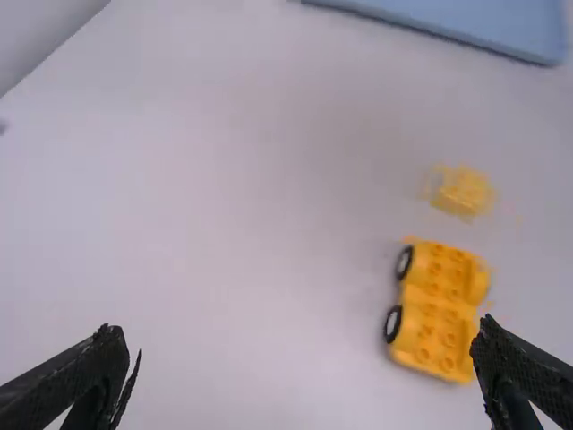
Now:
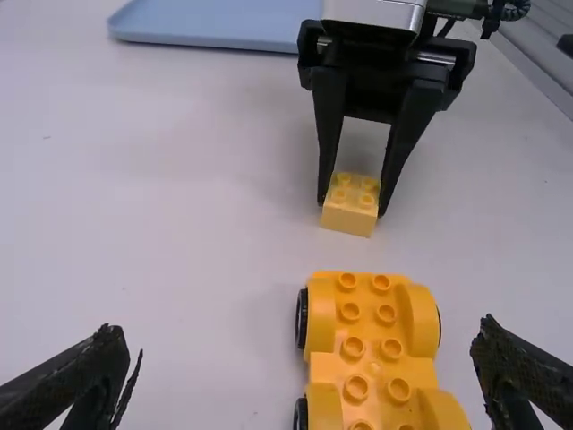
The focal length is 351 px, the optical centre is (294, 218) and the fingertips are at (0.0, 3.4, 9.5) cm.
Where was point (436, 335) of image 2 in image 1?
[483, 295]
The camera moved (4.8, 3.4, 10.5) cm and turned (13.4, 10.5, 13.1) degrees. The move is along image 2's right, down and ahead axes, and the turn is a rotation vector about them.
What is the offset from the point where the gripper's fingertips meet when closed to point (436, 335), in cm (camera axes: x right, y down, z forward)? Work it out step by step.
Same point in image 1: (483, 295)
Lens distortion: small
Corrected for the turn = (483, 295) rotated by (-13.4, -10.5, -13.1) degrees = (437, 338)
Shift in y = 338 - 335 = 3 px, too small to triangulate
Depth ≈ 14.5 cm
Right of the camera = (x - centre x) * depth / focal length = (436 - 294) * 14.5 / 351 = 5.9 cm
Down from the camera = (y - centre y) * depth / focal length = (335 - 218) * 14.5 / 351 = 4.8 cm
Offset = (right, down, depth) - fingertips = (5.9, 4.8, 14.5) - (0.0, 3.4, 9.5) = (5.9, 1.4, 5.0) cm
Between the fingers? no
